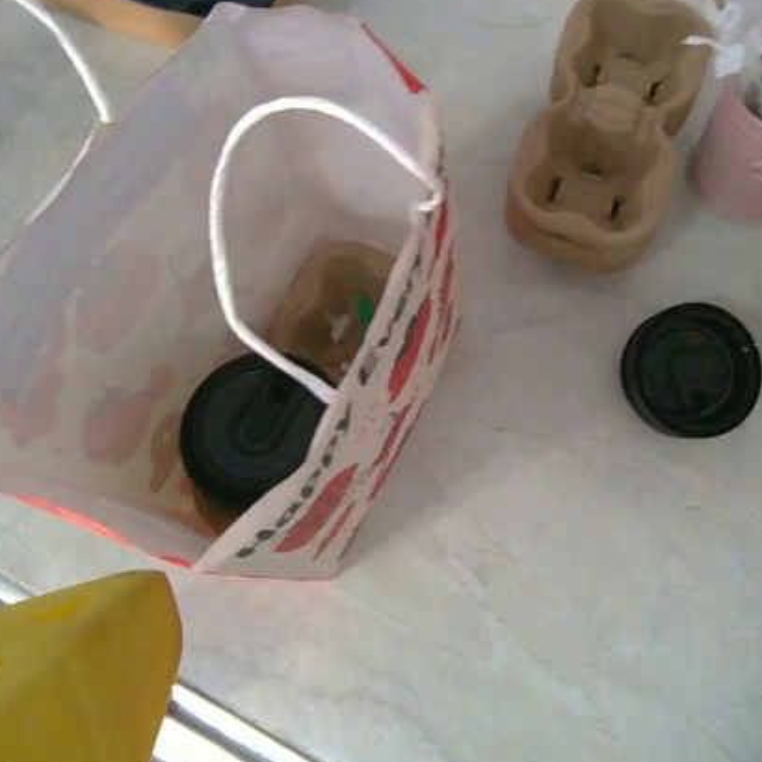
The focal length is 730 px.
Operator: Would the loose black lid be on the right or left hand side of a person looking over the camera's shoulder?
1: right
2: left
Robot: 1
Operator: To put a marker next to the loose black lid on the side farthest from the takeout coffee, should it go on the left or right of the loose black lid in the photo?
1: right
2: left
Robot: 1
Operator: If this image were displayed mirrored, would the takeout coffee show up on the right or left half?
1: right
2: left
Robot: 1
